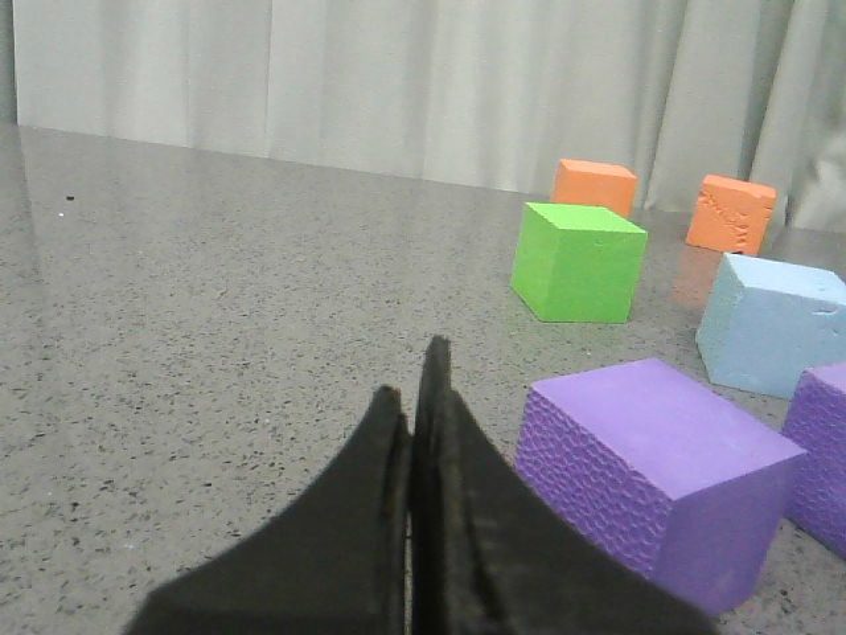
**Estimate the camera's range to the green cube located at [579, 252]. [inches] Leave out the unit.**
15.6

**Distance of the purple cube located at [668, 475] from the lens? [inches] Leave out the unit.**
6.9

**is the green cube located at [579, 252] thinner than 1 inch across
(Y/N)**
N.

